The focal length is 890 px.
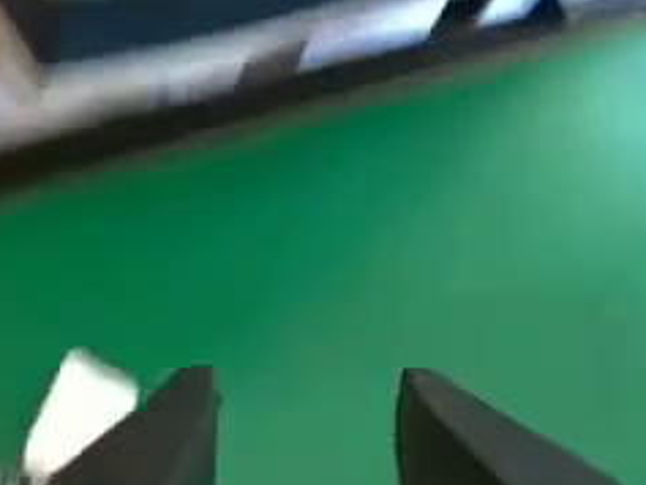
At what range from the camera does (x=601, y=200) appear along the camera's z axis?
56.3 cm

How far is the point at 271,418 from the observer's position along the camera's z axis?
39.6 cm

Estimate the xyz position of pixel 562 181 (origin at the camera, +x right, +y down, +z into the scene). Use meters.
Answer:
(0.142, -0.037, 0.562)

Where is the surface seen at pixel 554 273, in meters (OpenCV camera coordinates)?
(0.125, 0.018, 0.510)

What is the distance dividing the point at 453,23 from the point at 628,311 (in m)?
0.23

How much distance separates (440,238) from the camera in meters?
0.50

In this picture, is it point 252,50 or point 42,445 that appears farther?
point 252,50

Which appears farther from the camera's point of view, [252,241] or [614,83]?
[614,83]

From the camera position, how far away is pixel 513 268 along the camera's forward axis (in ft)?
1.65

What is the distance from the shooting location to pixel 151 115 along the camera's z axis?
476mm

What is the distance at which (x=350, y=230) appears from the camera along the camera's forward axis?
1.572ft

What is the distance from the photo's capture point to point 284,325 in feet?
1.41

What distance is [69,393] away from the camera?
363 mm

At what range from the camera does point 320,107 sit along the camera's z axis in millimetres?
531

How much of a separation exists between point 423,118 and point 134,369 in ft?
0.85

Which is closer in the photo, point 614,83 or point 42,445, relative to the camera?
point 42,445

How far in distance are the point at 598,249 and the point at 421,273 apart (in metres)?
0.12

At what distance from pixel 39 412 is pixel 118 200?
125 millimetres

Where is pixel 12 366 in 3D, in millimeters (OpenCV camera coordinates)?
(-135, 54, 366)

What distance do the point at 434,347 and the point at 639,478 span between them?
113 mm

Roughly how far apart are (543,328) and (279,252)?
0.15m
